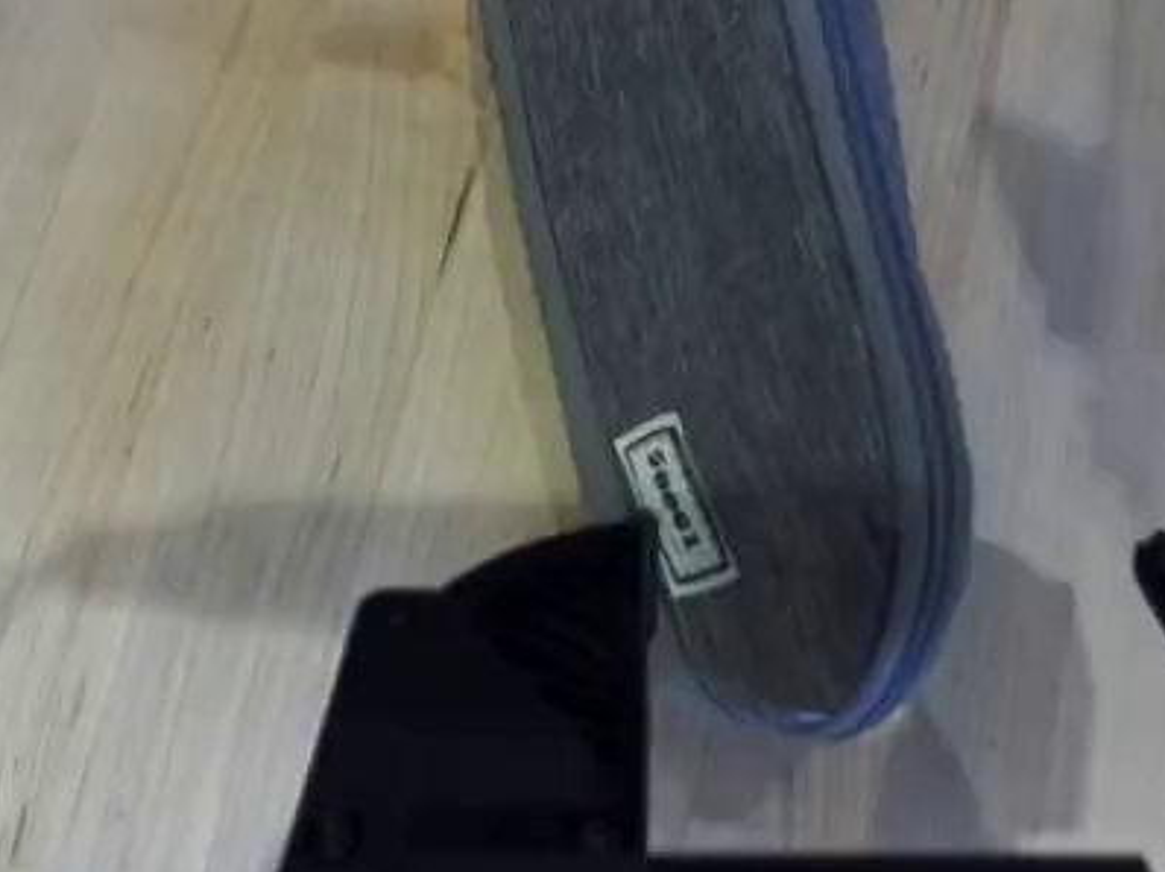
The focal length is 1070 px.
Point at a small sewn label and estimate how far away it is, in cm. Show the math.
Location: (654, 449)
Edge pixels: (643, 425), (706, 589)
Span in pixels = √((706 - 643)² + (589 - 425)²) = 176 px
Actual span ≈ 3.9 cm
Depth = focal length × actual span / span in pixels = 1070 × 3.9 / 176 = 23.7 cm
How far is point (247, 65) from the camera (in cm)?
27.2
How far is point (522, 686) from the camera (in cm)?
14.3
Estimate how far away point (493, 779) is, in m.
0.12
